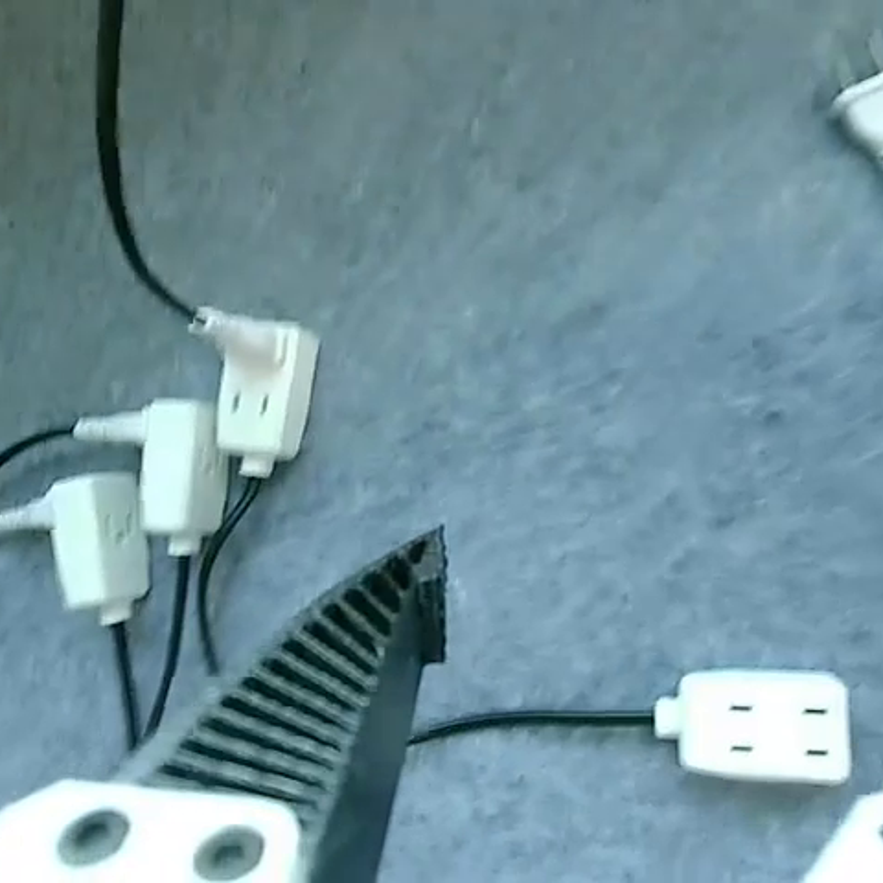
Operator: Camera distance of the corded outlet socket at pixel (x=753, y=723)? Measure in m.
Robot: I'd estimate 0.251m.
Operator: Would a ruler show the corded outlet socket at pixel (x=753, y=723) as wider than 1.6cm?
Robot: Yes.
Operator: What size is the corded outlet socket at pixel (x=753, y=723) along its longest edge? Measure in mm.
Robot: 57mm or so.
